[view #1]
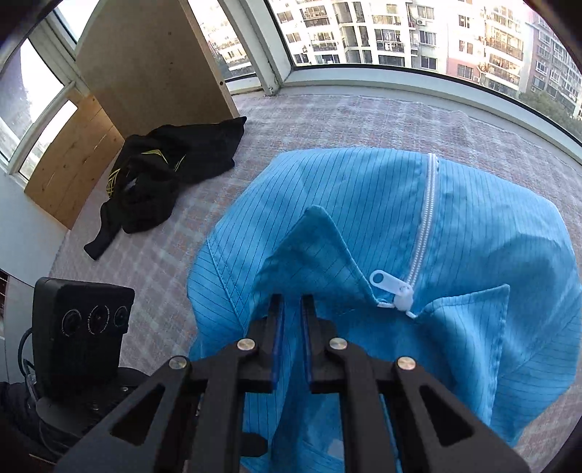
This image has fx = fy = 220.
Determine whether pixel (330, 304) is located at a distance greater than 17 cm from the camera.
no
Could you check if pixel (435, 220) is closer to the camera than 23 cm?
yes
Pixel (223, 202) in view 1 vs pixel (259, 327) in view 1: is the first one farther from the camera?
yes
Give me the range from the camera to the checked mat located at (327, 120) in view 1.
approximately 29.1 cm
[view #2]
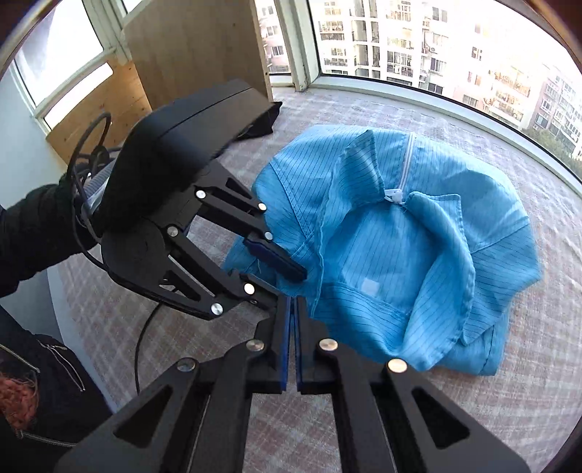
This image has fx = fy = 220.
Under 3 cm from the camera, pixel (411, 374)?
no
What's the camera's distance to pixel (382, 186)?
approximately 20.4 cm
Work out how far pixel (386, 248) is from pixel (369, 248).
approximately 1.6 cm
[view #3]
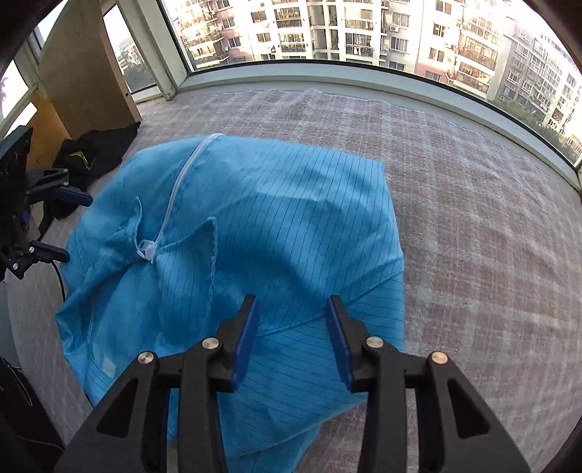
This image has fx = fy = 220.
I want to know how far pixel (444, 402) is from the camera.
approximately 4.1 cm
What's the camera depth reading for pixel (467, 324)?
approximately 12.6 cm
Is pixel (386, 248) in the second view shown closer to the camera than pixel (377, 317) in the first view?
no
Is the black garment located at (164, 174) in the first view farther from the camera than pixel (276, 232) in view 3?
yes
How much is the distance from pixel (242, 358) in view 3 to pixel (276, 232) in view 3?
approximately 7.4 cm
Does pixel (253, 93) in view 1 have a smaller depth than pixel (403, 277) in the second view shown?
no
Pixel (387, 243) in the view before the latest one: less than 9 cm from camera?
no
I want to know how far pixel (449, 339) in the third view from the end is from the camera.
approximately 9.0 cm
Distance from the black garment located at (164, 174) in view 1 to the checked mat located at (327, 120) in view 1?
approximately 26.4 cm
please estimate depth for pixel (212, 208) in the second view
approximately 16.4 cm
